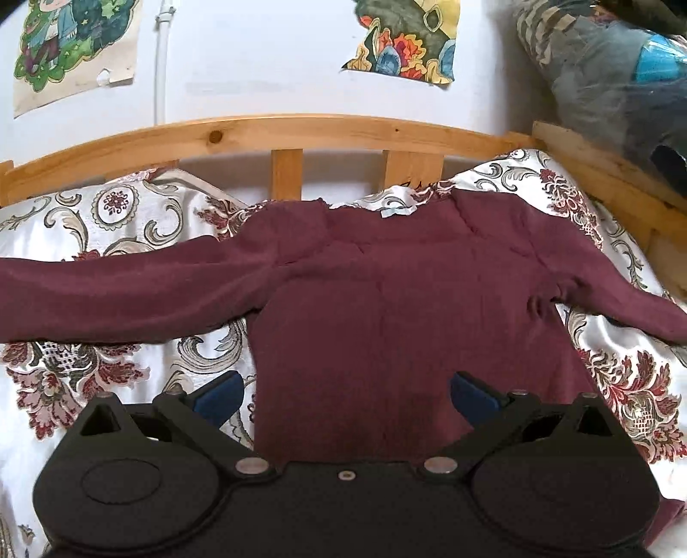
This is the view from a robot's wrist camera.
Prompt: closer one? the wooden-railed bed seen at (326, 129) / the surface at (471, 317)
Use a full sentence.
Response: Of the wooden-railed bed seen at (326, 129) and the surface at (471, 317), nearest the camera position is the surface at (471, 317).

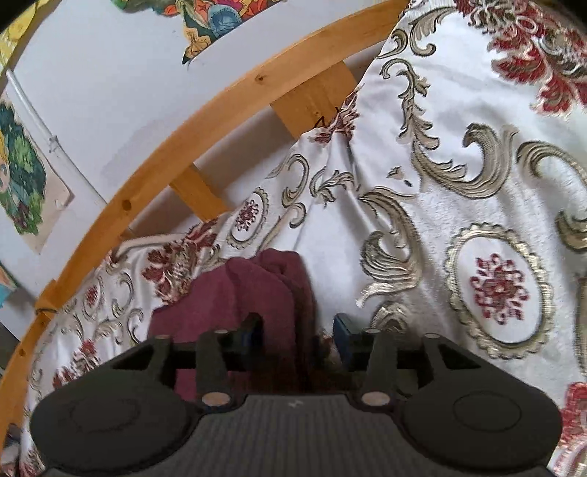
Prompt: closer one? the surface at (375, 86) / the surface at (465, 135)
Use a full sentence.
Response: Of the surface at (375, 86) and the surface at (465, 135), nearest the camera position is the surface at (465, 135).

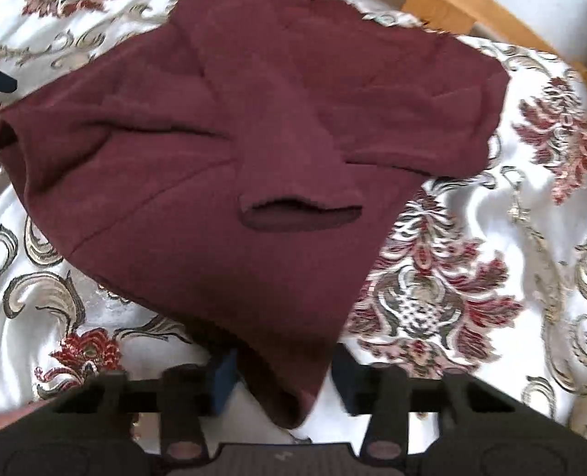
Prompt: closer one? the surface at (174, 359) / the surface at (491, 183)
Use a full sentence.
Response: Of the surface at (174, 359) and the surface at (491, 183), nearest the camera position is the surface at (174, 359).

